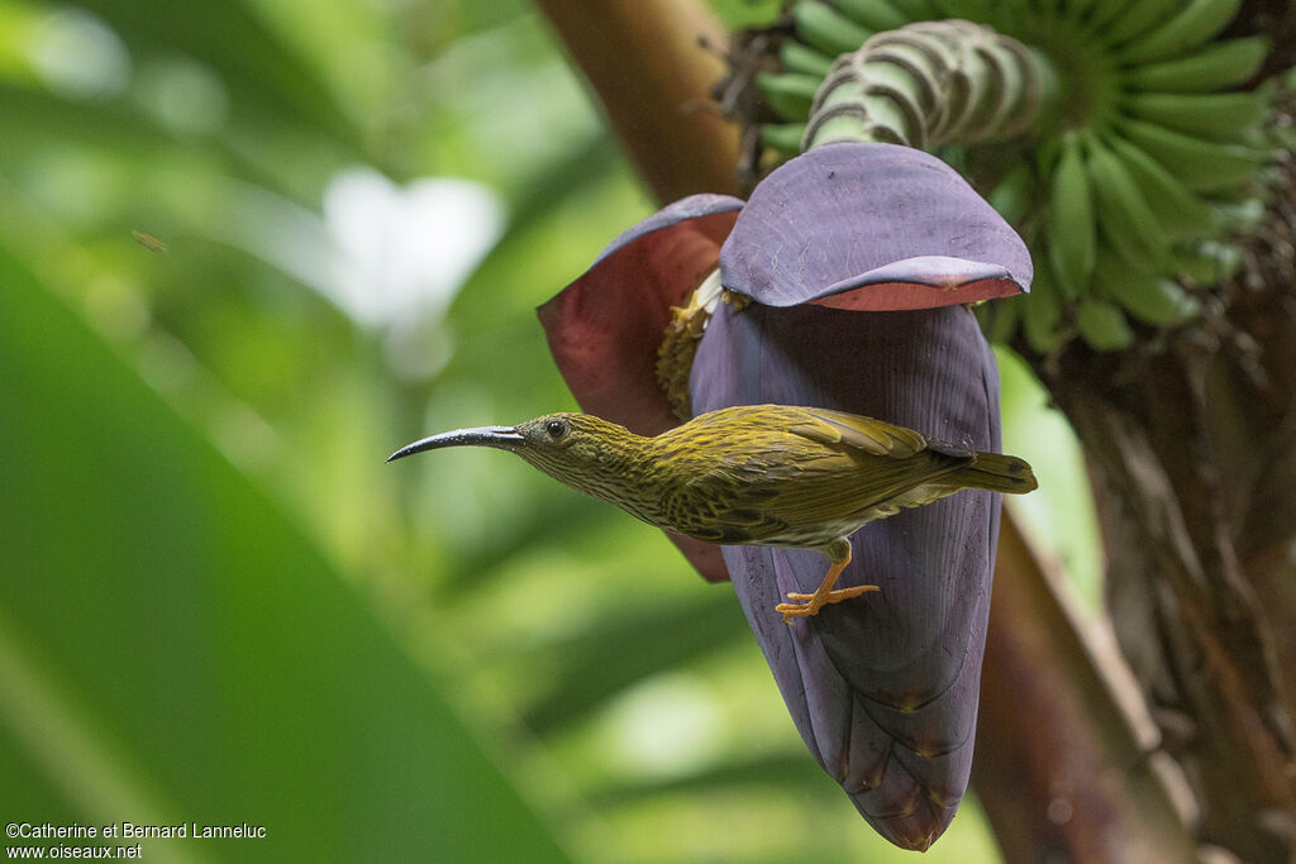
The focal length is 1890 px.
How far from the camera would you say the bird is? Reply in plain English.
=> In camera coordinates, the bird has a depth of 17.9 inches.
Longest side of the bird — how long? Reply in plain English.
=> At its longest, the bird measures roughly 6.1 inches.
